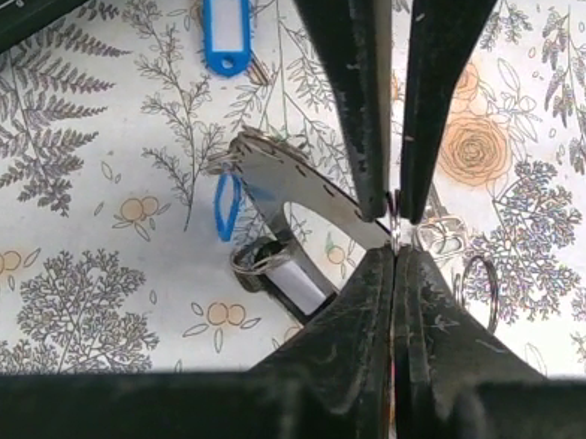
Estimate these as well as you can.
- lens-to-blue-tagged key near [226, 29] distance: 0.322 meters
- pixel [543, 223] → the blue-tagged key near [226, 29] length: 0.185 meters
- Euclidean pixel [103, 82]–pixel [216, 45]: 0.055 meters
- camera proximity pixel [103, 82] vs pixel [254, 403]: pixel [254, 403]
